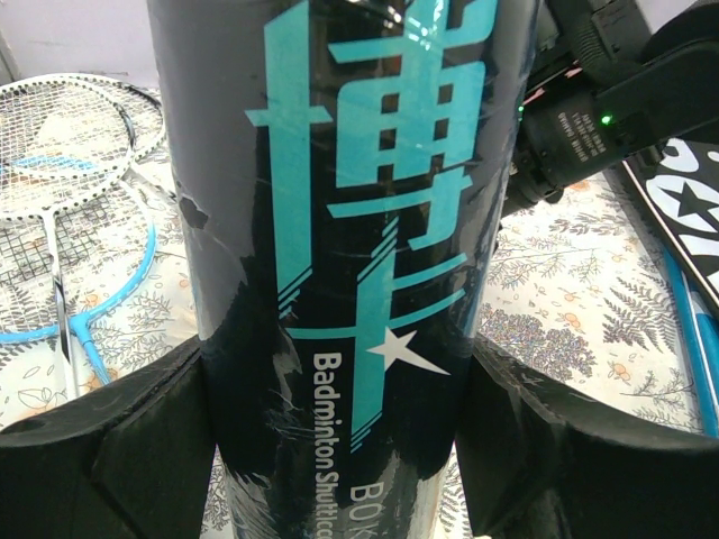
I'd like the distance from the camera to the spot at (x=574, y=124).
roughly 26.2 centimeters

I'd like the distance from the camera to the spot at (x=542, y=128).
roughly 27.2 centimeters

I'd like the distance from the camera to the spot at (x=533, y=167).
roughly 28.2 centimeters

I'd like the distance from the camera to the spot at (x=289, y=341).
roughly 8.0 centimeters

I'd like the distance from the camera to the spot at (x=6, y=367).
roughly 36.4 centimeters

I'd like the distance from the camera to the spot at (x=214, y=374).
roughly 9.7 centimeters

